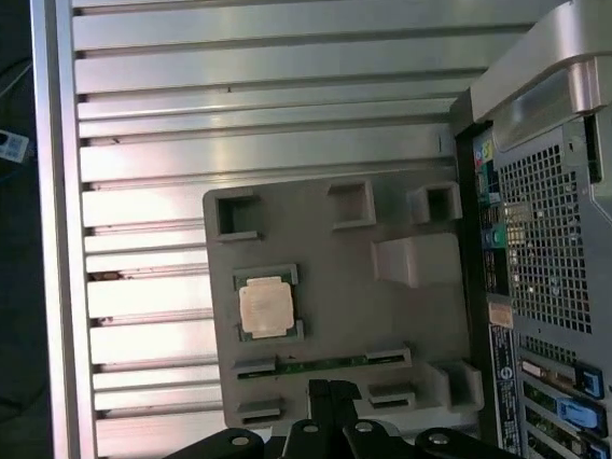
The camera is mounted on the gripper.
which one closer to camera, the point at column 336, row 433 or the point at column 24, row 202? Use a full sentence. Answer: Of the point at column 24, row 202 and the point at column 336, row 433, the one nearer the lens is the point at column 336, row 433.
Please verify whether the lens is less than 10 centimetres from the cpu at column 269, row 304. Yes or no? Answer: No
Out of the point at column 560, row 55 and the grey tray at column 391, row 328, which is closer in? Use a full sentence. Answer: Of the point at column 560, row 55 and the grey tray at column 391, row 328, the lower depth value goes to the point at column 560, row 55.
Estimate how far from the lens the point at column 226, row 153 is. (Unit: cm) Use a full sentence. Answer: The camera's distance to the point at column 226, row 153 comes out to 37.8 centimetres.
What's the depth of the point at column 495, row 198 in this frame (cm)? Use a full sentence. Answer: The depth of the point at column 495, row 198 is 33.4 centimetres.
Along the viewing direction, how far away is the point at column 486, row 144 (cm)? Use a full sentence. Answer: From the viewpoint of this photo, the point at column 486, row 144 is 34.2 centimetres away.
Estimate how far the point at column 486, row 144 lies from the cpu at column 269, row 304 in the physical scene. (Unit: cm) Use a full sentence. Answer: The point at column 486, row 144 lies at a distance from the cpu at column 269, row 304 of about 21.7 centimetres.
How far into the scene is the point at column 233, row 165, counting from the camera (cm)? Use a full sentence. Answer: The picture puts the point at column 233, row 165 at a depth of 37.7 centimetres.
